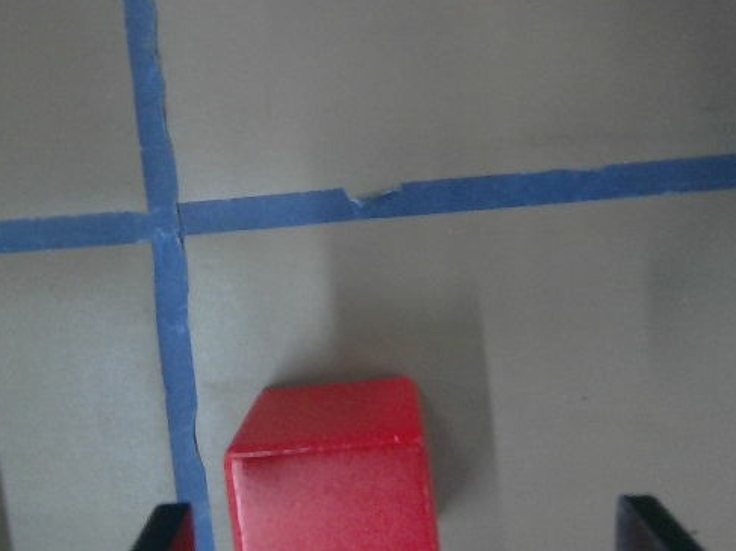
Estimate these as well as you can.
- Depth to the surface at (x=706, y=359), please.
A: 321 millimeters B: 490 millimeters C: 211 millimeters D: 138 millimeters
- C
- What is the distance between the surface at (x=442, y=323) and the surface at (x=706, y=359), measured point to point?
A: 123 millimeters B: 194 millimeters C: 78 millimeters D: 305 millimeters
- C
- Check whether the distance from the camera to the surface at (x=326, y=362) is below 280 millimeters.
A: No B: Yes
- B
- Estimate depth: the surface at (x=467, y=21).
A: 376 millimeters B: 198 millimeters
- B
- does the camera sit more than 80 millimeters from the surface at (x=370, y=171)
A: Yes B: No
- A
